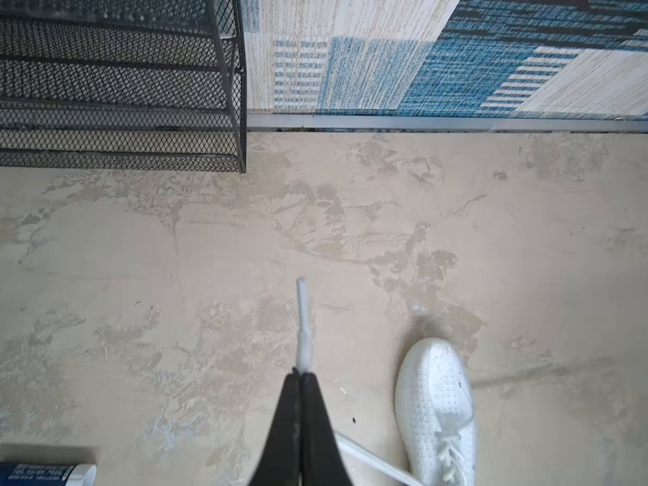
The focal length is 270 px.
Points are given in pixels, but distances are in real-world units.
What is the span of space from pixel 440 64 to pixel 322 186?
21.7 cm

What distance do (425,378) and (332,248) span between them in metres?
0.178

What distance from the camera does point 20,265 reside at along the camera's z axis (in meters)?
0.291

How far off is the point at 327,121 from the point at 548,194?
14.19 inches

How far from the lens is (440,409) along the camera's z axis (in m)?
0.326

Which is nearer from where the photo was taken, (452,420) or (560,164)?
(452,420)

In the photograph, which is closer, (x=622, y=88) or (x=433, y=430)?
(x=433, y=430)

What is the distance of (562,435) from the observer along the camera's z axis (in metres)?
0.377

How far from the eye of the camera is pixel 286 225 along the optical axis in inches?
14.23

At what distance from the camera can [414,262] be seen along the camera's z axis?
0.385 m

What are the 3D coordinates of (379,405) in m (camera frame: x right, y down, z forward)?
(0.065, 0.183, 0.340)

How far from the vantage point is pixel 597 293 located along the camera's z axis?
1.414ft

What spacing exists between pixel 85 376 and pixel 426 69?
54.8cm

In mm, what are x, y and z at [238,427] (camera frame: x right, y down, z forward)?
(-98, 195, 305)

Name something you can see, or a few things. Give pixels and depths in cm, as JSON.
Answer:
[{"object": "sneaker", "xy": [435, 404], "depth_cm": 32.5}]

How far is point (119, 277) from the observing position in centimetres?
30.9

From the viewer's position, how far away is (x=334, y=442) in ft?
0.218
